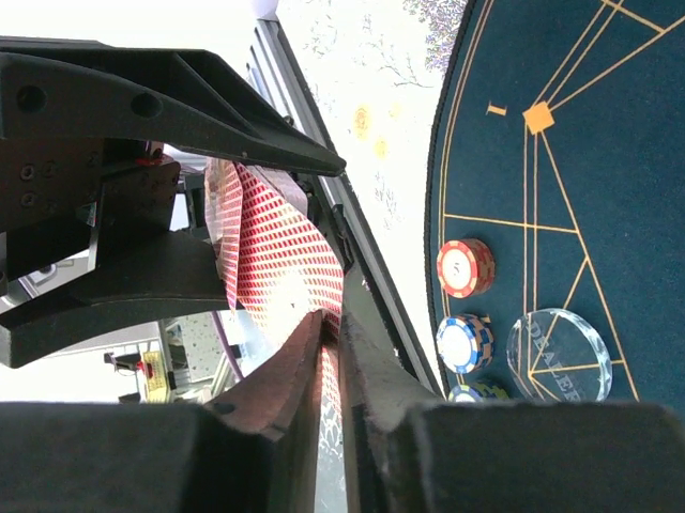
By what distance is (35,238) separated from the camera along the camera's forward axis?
17.5 centimetres

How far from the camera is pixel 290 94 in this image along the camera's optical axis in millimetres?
584

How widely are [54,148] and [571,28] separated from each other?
0.255 meters

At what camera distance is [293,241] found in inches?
6.06

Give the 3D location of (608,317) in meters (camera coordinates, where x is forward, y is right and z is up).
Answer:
(0.247, 0.141, -0.033)

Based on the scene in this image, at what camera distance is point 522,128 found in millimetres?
283

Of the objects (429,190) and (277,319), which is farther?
(429,190)

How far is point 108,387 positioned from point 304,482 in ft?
10.823

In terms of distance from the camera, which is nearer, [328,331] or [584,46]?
[328,331]

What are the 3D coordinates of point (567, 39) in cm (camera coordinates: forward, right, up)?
(25.2, 12.2, 11.8)

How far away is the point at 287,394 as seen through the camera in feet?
0.260

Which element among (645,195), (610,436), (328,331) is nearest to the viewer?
(610,436)

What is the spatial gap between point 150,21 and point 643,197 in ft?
2.043

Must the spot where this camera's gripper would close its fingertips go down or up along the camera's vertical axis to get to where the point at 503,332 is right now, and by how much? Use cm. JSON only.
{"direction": "down", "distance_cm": 3.2}

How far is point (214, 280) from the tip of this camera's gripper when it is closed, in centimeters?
8.4

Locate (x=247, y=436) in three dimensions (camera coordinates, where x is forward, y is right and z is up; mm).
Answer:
(43, -9, -17)

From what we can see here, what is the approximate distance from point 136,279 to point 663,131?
247 millimetres

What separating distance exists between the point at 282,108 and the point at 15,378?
3198mm

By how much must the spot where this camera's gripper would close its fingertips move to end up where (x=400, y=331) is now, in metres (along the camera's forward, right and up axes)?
(0.279, 0.057, -0.050)

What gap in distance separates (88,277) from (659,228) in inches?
10.18

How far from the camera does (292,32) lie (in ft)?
1.857

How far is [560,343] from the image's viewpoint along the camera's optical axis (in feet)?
0.878

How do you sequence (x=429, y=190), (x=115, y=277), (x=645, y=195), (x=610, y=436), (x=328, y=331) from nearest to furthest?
(x=610, y=436)
(x=328, y=331)
(x=115, y=277)
(x=645, y=195)
(x=429, y=190)

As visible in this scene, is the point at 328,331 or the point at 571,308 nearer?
the point at 328,331

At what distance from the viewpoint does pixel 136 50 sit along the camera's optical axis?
16.1 centimetres

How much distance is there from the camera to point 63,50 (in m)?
0.136

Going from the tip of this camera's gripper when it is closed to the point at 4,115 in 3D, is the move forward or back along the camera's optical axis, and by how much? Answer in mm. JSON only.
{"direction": "back", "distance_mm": 29}
